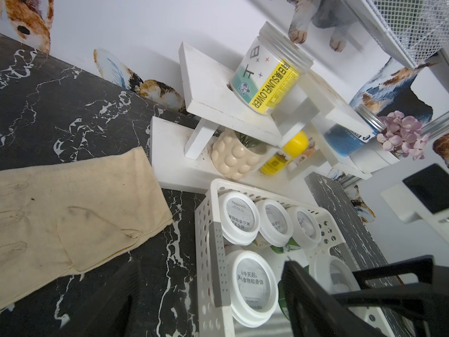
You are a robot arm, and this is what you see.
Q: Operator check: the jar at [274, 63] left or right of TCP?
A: Right, I think.
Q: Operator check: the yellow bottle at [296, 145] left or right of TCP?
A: Right, I think.
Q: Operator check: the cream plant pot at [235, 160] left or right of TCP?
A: Right, I think.
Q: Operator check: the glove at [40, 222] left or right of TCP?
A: Left, I think.
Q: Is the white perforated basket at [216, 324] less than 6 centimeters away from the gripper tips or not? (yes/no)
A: no
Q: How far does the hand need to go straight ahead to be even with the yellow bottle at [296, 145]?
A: 327 millimeters ahead.
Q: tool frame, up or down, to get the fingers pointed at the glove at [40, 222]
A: To aim directly at the glove at [40, 222], the end effector must shift, in its own frame, down.
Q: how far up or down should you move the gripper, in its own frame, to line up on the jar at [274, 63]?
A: For the arm to point straight at the jar at [274, 63], its up/down shift in the gripper's frame is 87 millimeters up.
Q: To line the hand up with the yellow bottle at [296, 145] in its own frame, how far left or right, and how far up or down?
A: The in-plane displacement from the gripper axis to the yellow bottle at [296, 145] amounts to 183 millimeters to the right and 65 millimeters down.
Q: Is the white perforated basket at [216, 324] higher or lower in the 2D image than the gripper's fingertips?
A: In the 2D image, the white perforated basket at [216, 324] appears lower than the gripper's fingertips.
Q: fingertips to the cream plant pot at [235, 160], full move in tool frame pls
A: Shift 40 millimeters to the right, 66 millimeters down and 257 millimeters forward.
